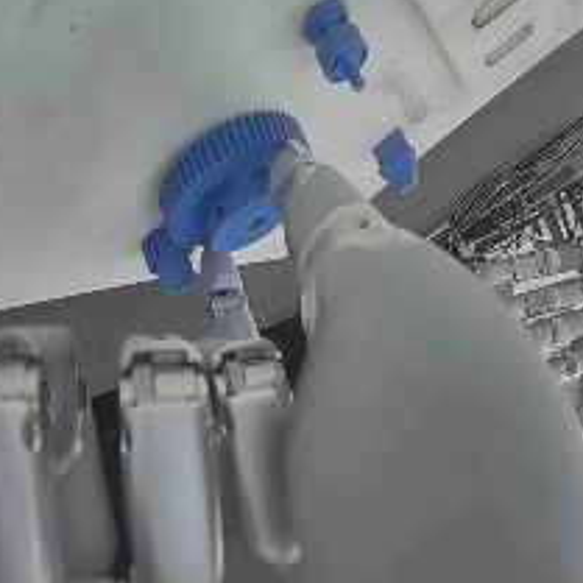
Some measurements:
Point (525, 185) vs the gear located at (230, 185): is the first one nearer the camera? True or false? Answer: False
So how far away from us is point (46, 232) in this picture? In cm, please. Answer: 11.2cm
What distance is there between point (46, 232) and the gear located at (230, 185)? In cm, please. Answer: 6.4cm
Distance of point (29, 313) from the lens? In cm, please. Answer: 15.0cm
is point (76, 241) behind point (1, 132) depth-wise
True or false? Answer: True
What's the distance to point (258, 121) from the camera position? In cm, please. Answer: 11.9cm
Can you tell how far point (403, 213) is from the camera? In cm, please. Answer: 36.9cm
